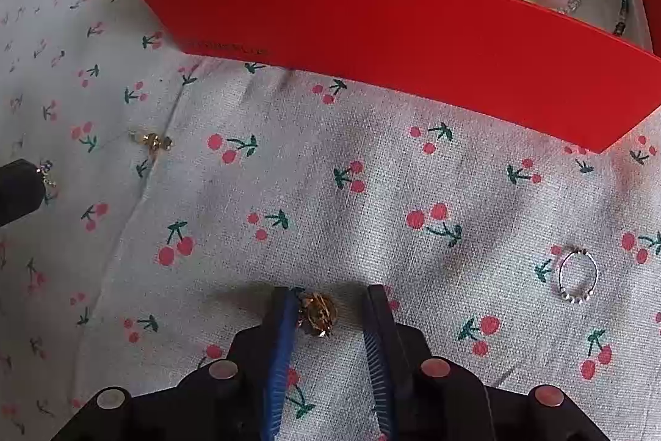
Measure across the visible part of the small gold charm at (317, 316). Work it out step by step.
Real size ≈ 1.3 cm
Edge pixels: (315, 335), (320, 293)
Size in the image = √((320 − 315)² + (335 − 293)²) = 42 px
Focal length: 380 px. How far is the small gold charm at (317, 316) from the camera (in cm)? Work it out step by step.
Distance from the camera = focal length × real size / size in the image = 380 × 1.3 / 42 = 11.8 cm
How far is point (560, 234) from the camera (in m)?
0.11
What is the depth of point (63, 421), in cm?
11.0
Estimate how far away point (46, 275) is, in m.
0.13
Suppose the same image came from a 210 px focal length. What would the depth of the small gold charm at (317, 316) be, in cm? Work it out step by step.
Distance from the camera = focal length × real size / size in the image = 210 × 1.3 / 42 = 6.5 cm
